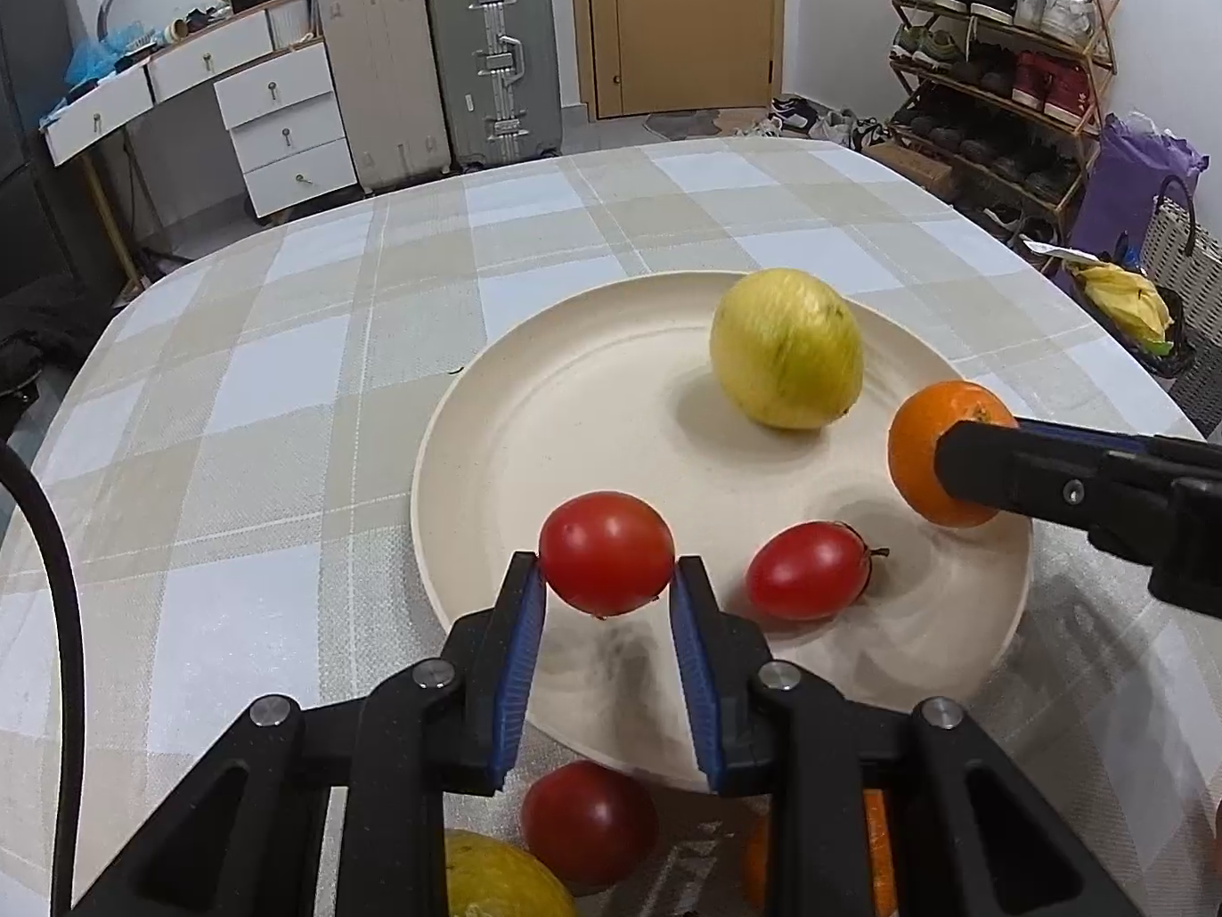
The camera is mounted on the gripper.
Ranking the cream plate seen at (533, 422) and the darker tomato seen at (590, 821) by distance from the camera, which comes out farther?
cream plate
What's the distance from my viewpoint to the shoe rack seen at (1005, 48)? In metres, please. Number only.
1.029
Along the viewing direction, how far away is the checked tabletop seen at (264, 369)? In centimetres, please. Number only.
28.3
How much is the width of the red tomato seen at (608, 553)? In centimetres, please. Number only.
2.9
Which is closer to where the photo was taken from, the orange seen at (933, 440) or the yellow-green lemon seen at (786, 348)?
orange
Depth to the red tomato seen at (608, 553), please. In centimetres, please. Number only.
11.2
